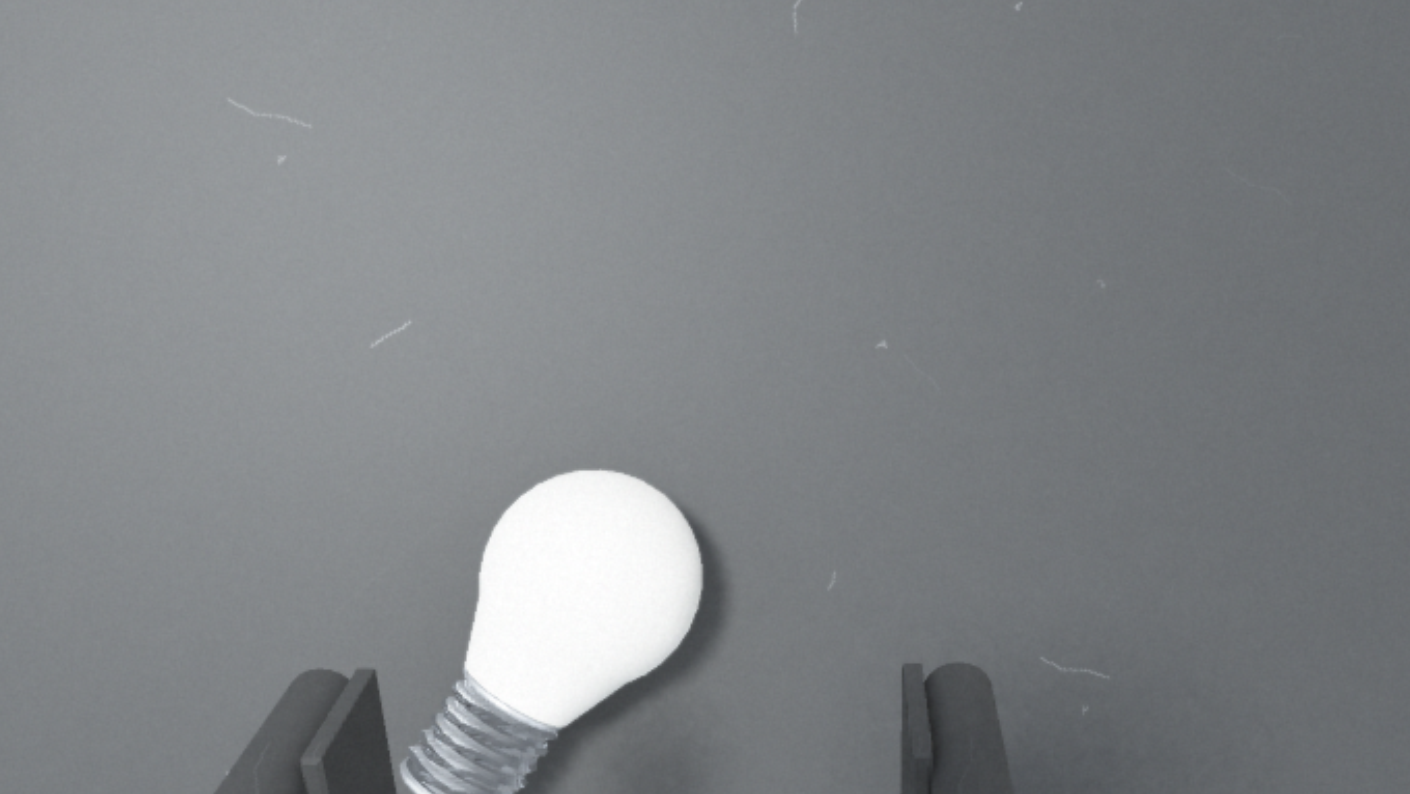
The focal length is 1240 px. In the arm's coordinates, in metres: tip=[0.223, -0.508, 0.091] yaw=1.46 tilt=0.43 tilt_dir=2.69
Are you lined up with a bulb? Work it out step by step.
Bulb: at (556, 633)
Going straight down, the gripper lands at: (645, 615)
Error right in the image ≈ -0.018 m
Error up in the image ≈ -0.003 m
Image right, in the arm's axes = (cos(yaw), sin(yaw)) = (cos(1.46), sin(1.46)) = (0.111, 0.994)
Image up, in the arm's axes = (-sin(yaw), cos(yaw)) = (-0.994, 0.111)
Move = error right × image right + error up × image up = -0.018 × (0.111, 0.994) + (-0.003) × (-0.994, 0.111) = (0.001, -0.018) m
Target = tip + move = (0.223, -0.508) + (0.001, -0.018) = (0.224, -0.526) m
Length of the move = √(0.001² + (-0.018)²) = 0.018 m
Lined up (within 0.02 m)? 0.018 < 0.02, so yes
